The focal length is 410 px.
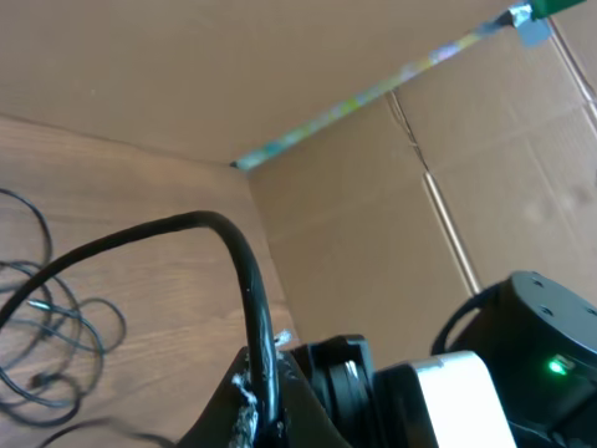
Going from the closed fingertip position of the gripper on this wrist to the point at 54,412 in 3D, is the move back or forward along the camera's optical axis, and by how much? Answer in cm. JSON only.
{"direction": "forward", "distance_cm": 40.0}

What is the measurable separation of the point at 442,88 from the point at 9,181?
84.4 centimetres

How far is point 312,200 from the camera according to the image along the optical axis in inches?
41.13

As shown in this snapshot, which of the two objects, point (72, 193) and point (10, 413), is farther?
point (72, 193)

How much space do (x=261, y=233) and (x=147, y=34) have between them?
628 millimetres

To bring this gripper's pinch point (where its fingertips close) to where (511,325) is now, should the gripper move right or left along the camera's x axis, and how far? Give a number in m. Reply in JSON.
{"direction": "right", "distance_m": 0.106}

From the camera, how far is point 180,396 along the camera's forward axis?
67.2 centimetres

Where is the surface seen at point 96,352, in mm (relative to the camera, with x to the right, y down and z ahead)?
(-299, 190, 575)

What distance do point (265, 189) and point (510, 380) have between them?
3.126 feet

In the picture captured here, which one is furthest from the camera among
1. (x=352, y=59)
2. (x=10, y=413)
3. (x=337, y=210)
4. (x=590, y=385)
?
(x=337, y=210)

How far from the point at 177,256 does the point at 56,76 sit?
1.242ft

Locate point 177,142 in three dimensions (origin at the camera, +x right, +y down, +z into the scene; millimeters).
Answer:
(-265, -177, 863)

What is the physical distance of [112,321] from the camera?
2.020ft

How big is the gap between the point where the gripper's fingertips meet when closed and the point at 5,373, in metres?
0.531

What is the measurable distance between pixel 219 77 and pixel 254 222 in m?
0.457

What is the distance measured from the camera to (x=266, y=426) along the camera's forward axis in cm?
6.9

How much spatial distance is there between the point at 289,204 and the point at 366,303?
0.320 m

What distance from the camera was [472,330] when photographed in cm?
21.2

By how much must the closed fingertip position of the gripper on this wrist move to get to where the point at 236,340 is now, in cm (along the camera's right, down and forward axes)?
(-12.3, 21.2, 75.1)

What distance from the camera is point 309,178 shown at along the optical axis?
3.446 ft

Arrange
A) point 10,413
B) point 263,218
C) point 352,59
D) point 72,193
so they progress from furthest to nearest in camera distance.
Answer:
point 263,218 > point 352,59 > point 72,193 > point 10,413

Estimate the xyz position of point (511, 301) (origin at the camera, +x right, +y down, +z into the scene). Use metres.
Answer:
(0.100, 0.037, 0.196)

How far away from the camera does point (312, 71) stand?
0.791 metres

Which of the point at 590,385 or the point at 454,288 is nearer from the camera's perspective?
the point at 590,385

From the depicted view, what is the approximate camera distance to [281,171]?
109.0 centimetres

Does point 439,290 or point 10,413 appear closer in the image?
point 10,413

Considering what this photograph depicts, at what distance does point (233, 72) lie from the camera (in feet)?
2.314
